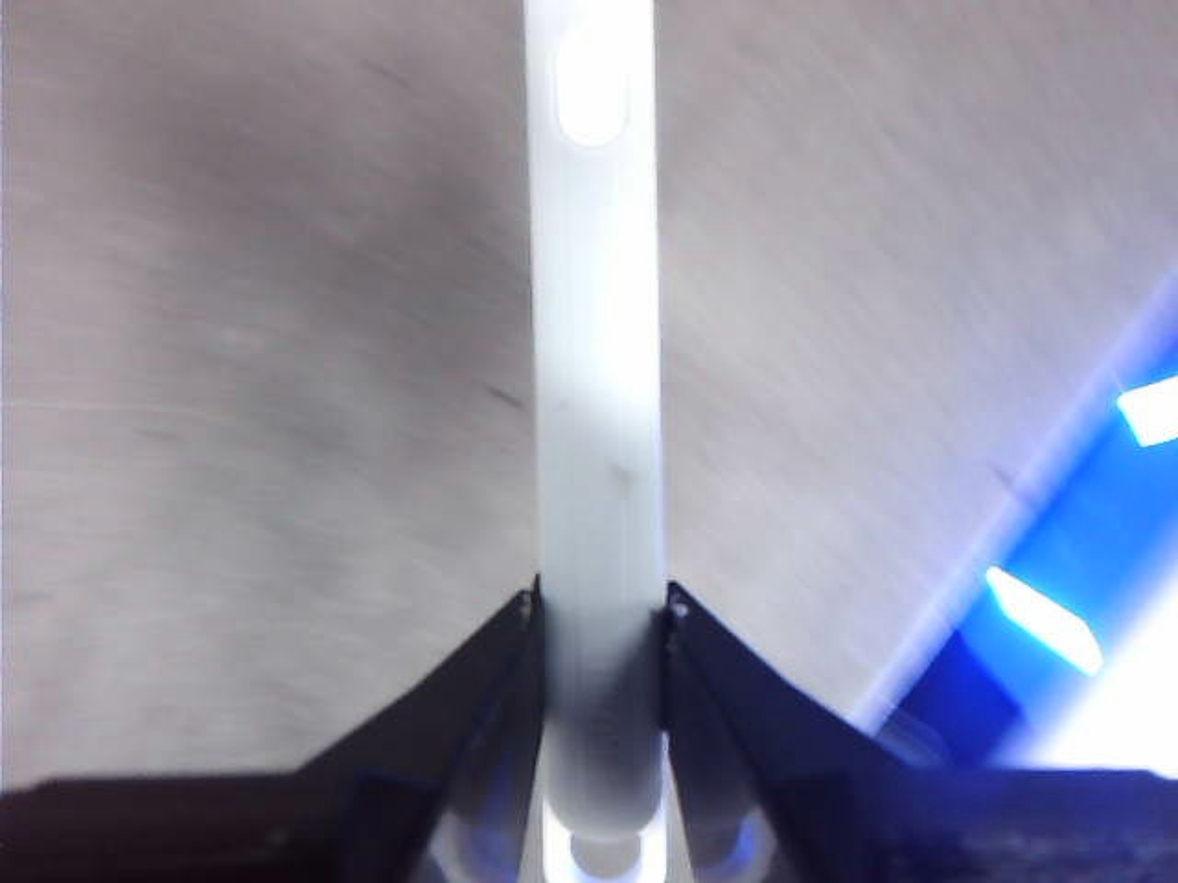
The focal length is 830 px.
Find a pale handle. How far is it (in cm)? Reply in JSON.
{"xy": [599, 407], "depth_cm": 11.2}
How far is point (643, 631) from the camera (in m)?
0.115
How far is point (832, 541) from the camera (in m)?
0.258
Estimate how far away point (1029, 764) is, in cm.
24.7
